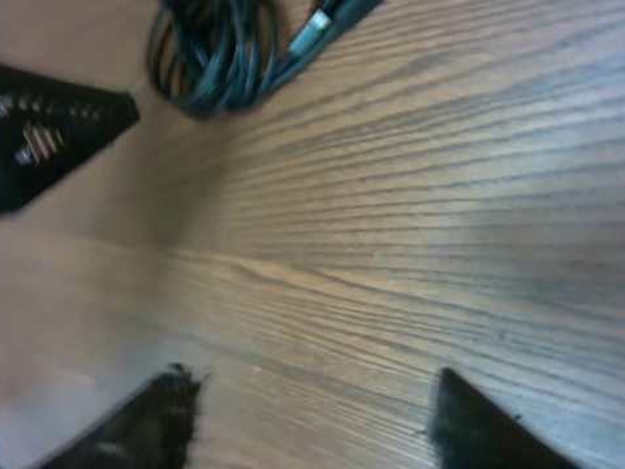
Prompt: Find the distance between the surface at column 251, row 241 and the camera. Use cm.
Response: Approximately 30 cm.

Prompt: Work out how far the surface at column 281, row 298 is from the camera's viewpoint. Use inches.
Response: About 12 in from the camera.

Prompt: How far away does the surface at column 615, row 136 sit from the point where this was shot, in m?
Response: I'd estimate 0.17 m.

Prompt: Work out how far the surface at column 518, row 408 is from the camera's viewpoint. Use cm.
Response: I'd say 21 cm.

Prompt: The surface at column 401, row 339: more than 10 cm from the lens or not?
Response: Yes.

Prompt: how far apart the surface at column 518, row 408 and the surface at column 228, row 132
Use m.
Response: Around 0.25 m, point to point.

